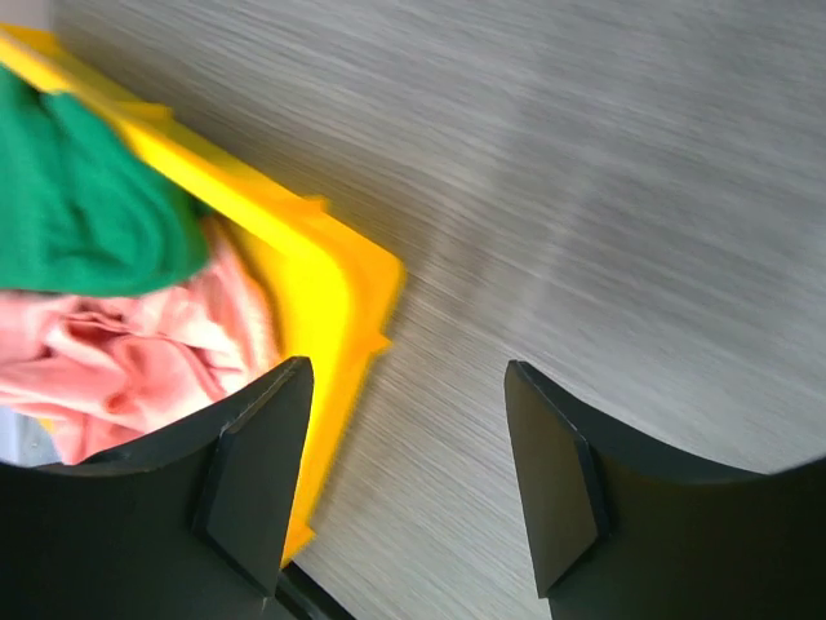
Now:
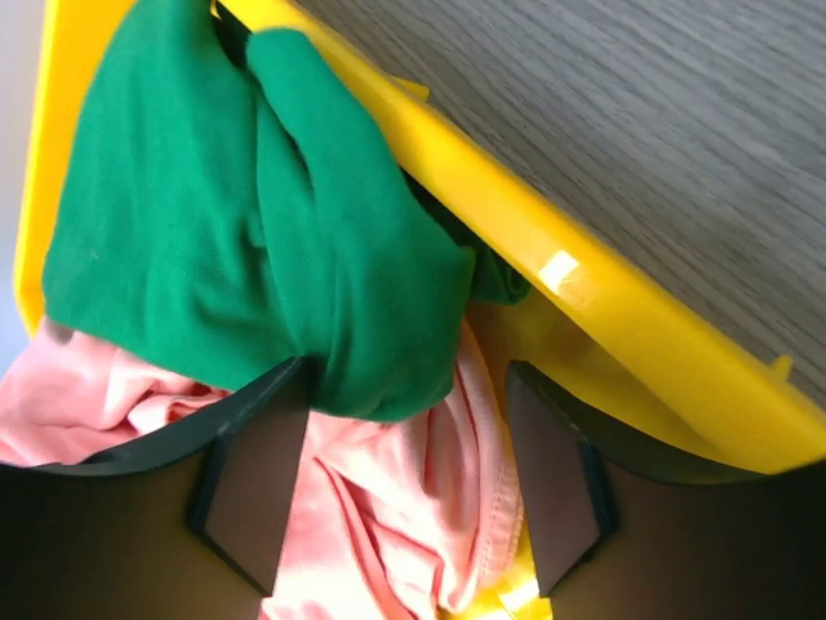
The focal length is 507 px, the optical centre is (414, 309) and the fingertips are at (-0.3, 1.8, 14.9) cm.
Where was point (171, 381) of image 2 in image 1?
[60, 308]
